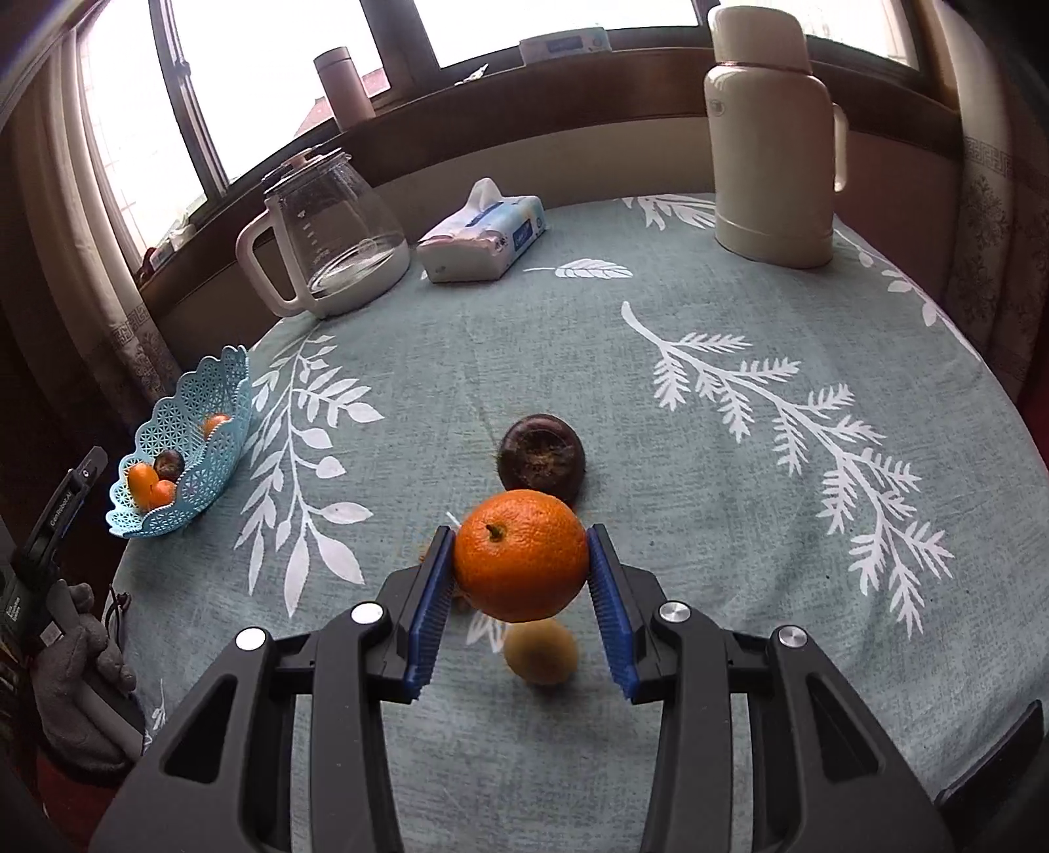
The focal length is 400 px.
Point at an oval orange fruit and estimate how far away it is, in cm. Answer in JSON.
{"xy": [522, 558], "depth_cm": 9.9}
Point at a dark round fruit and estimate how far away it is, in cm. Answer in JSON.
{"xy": [541, 451], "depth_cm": 18.3}
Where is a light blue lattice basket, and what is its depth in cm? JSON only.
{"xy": [220, 386], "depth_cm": 33.2}
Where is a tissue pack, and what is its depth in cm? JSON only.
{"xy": [482, 238], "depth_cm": 34.7}
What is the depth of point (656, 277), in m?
0.291
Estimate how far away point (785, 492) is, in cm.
15.3
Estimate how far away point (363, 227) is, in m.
0.404
